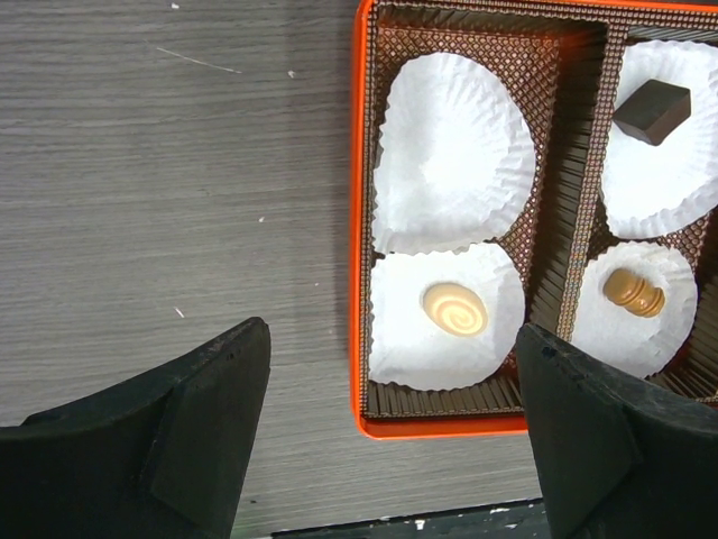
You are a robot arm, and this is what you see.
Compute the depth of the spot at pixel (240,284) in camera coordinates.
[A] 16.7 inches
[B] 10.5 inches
[B]
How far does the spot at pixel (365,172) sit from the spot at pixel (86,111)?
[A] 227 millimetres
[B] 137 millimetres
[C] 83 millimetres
[B]
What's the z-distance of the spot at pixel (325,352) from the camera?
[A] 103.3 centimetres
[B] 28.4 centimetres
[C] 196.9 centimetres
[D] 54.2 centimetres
[B]
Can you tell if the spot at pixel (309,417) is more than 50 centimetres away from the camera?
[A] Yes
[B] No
[B]
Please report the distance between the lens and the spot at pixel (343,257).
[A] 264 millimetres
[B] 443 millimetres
[A]
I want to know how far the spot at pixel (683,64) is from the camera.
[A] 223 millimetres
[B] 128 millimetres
[A]
